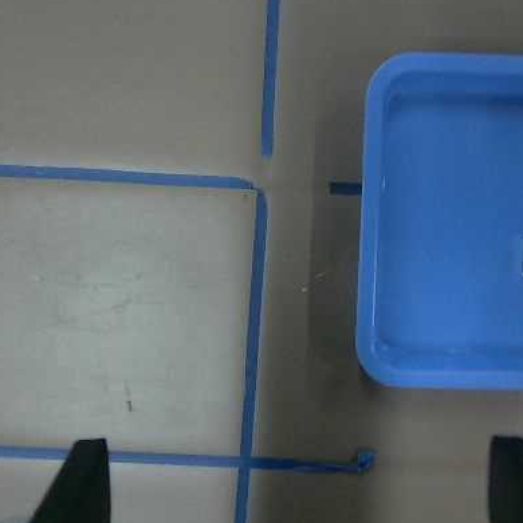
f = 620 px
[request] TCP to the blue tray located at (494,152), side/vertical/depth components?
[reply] 19.0 cm right, then 7.4 cm up, then 38.5 cm forward
